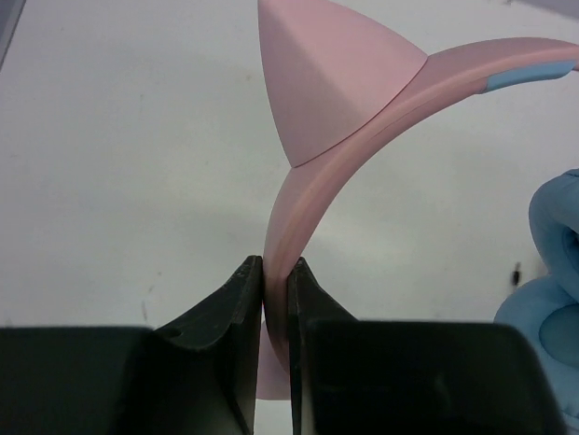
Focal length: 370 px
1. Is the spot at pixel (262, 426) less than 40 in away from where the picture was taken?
Yes.
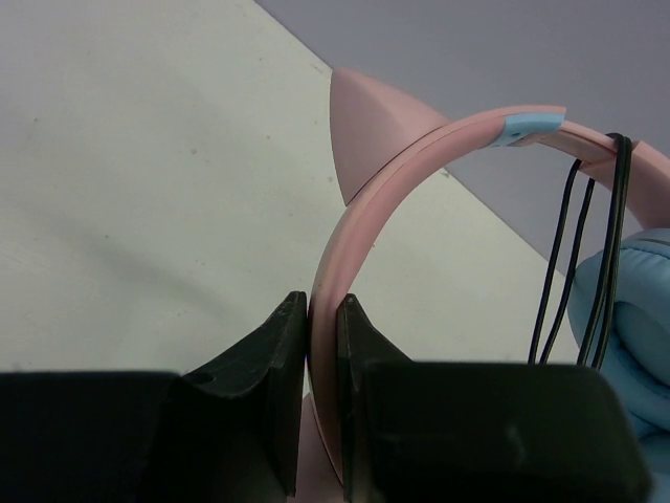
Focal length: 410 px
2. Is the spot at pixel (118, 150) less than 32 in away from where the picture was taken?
Yes.
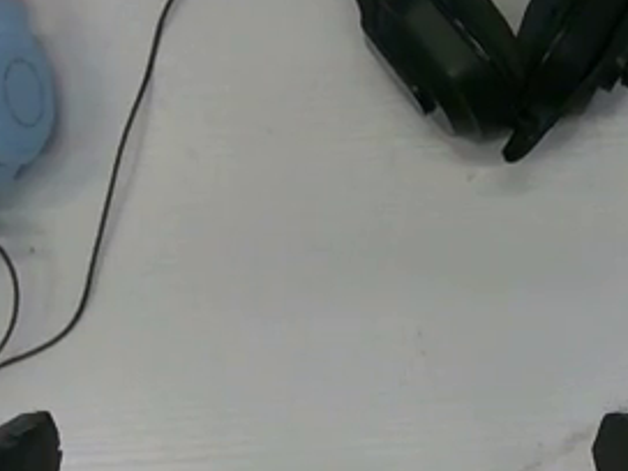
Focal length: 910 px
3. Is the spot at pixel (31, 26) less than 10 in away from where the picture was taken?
No.
